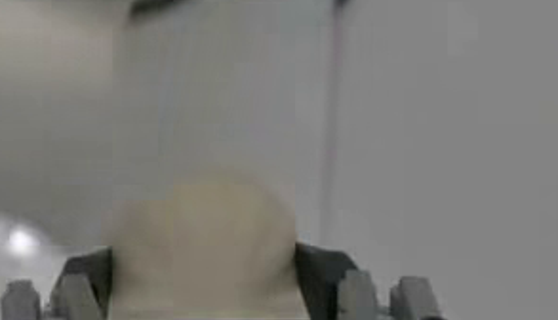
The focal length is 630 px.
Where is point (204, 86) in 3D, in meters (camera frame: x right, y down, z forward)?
(-0.064, -0.062, 0.531)

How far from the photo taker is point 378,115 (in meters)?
0.628

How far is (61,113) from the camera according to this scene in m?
0.460

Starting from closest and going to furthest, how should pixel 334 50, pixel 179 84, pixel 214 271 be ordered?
pixel 214 271
pixel 179 84
pixel 334 50

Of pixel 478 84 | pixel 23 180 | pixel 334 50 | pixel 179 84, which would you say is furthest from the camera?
pixel 478 84

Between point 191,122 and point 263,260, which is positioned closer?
point 263,260

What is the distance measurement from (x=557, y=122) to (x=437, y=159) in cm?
18.4

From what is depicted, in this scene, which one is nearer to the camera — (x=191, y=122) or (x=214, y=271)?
(x=214, y=271)

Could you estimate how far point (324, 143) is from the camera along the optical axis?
59.1 cm

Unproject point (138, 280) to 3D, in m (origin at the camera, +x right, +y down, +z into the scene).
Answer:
(-0.049, 0.041, 0.214)

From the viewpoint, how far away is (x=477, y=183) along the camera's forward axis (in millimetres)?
689

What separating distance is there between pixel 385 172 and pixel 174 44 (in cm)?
24.2

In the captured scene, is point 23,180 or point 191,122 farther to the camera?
point 191,122

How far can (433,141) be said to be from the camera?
26.15 inches

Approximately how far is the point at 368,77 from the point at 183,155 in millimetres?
211

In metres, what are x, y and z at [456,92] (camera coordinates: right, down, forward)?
(0.180, -0.071, 0.686)

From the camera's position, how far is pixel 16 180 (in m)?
0.437

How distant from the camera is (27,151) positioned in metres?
0.443

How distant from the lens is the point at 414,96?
65.5 cm

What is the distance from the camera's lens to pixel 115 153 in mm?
482

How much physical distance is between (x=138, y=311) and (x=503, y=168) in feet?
1.888

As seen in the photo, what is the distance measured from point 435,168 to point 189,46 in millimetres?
285

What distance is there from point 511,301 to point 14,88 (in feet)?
1.746
